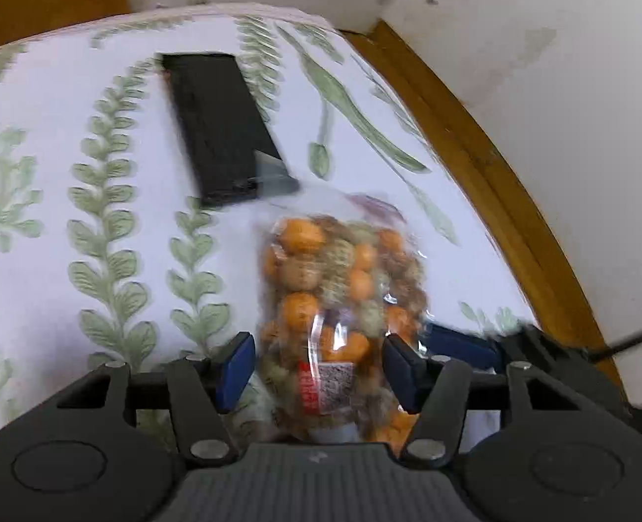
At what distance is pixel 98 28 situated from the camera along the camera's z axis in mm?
209

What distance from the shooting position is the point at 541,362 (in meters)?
0.164

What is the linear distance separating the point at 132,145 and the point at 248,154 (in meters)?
0.067

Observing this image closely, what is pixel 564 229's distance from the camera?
1.160m

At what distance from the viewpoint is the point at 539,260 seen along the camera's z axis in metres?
1.270

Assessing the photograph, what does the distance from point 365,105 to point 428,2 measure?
1337 mm

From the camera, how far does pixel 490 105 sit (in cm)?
120.6

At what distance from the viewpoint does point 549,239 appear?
1.214 meters

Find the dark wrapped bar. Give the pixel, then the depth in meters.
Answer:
[222, 129], 0.192 meters

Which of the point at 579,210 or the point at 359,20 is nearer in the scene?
the point at 579,210

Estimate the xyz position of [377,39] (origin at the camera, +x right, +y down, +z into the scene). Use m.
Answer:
(0.256, -0.986, 1.425)

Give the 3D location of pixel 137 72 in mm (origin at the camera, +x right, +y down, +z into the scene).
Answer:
(-123, -127, 203)

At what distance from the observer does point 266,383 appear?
0.513 ft

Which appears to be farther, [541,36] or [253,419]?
[541,36]

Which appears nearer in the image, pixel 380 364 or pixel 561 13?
pixel 380 364

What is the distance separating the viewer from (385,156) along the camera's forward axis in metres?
0.263

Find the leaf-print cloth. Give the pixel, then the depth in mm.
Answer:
[64,148], 158 mm

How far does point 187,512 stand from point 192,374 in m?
0.048

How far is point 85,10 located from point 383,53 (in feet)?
3.963
